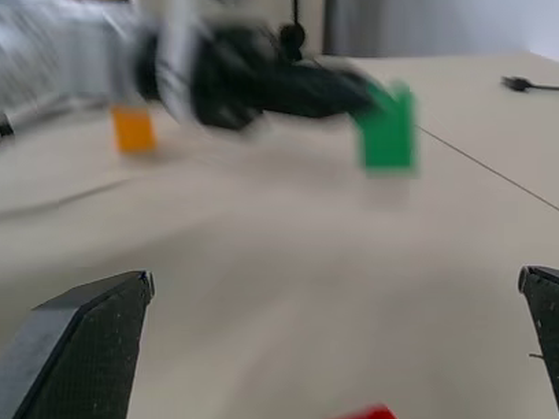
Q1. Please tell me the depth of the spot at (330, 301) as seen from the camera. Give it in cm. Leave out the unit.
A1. 28.3

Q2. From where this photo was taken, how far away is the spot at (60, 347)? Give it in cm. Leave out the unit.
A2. 6.9

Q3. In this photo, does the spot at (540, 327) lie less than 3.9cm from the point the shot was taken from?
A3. no

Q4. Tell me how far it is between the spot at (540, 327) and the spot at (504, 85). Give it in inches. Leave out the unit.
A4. 26.7

